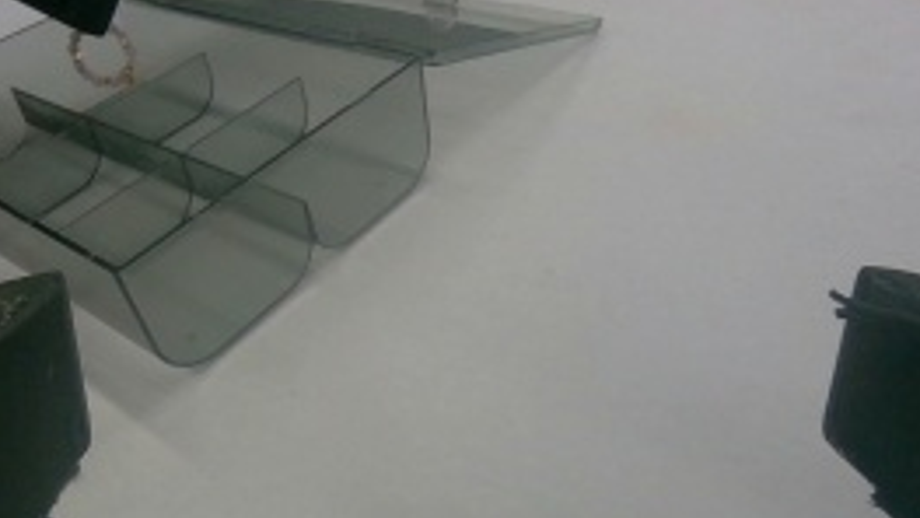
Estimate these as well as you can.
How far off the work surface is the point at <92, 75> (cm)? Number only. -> 1.7
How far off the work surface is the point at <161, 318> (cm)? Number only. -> 2.4
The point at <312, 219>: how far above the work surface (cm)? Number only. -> 1.9
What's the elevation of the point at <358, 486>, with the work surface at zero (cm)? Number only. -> 0.0
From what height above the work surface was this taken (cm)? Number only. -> 15.2
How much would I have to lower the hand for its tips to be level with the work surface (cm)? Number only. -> 7.1
